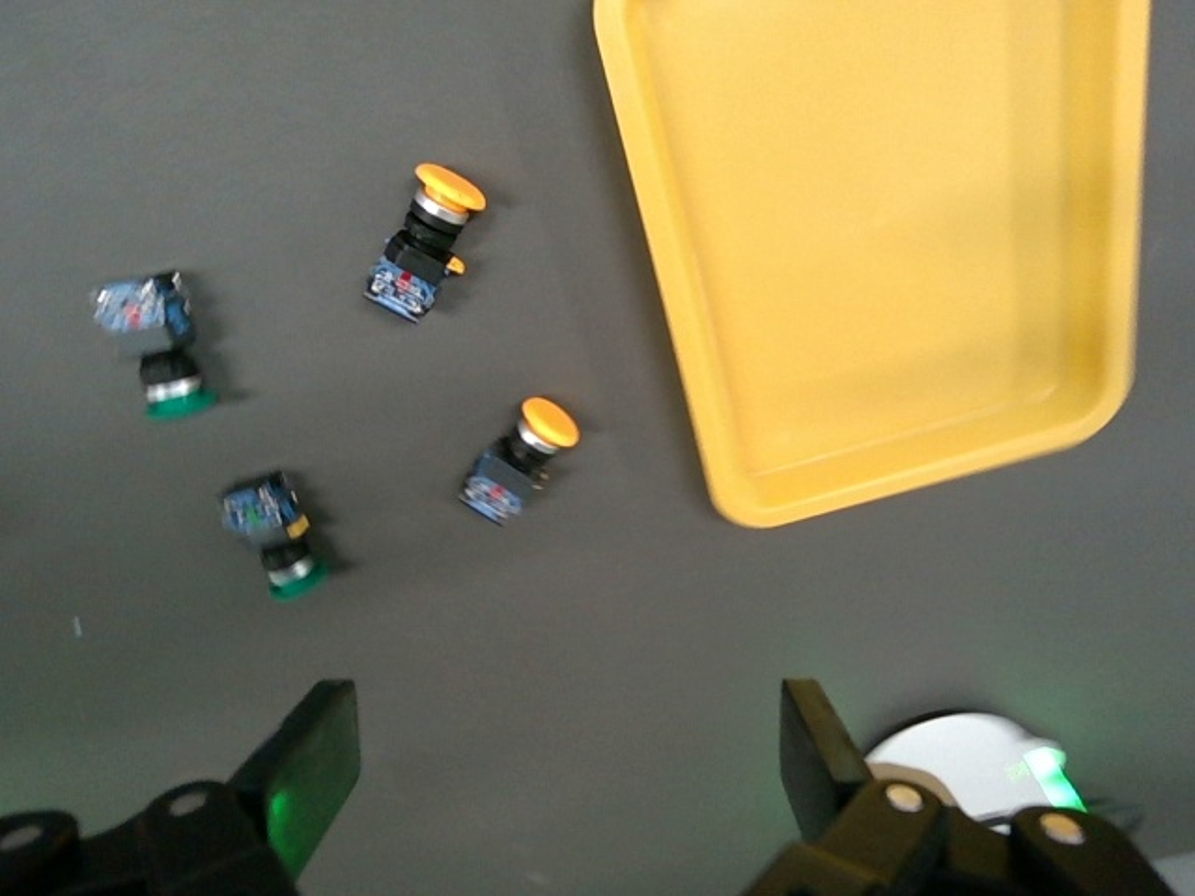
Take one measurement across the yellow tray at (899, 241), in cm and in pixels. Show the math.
Actual size ≈ 27.4 cm
Opposite edges: (654, 264), (1138, 264)
Apparent size = 1138 - 654 = 484 px
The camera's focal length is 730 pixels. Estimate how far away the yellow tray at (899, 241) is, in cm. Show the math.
Depth = focal length × actual size / apparent size = 730 × 27.4 / 484 = 41.3 cm
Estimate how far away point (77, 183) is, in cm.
37.8
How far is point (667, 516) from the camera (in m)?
0.490
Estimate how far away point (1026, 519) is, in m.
0.509
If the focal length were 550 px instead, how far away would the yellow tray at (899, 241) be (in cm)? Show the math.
Depth = focal length × actual size / apparent size = 550 × 27.4 / 484 = 31.1 cm
